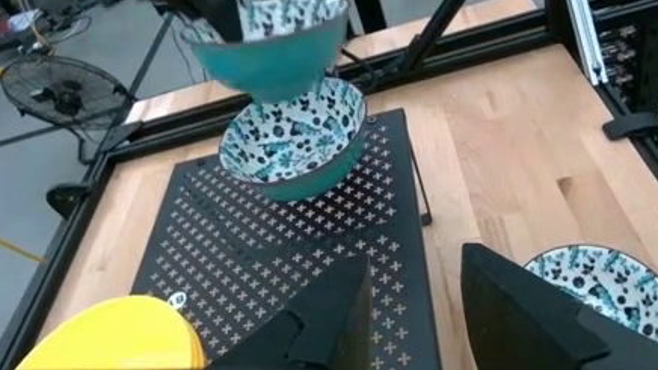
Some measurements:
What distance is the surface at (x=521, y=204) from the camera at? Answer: around 518 mm
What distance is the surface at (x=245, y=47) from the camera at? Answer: around 308 mm
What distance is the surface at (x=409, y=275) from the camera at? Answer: around 318 mm
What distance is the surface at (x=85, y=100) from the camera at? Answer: around 2624 mm
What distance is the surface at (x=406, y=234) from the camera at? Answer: around 341 mm
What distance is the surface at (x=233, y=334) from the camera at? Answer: around 335 mm
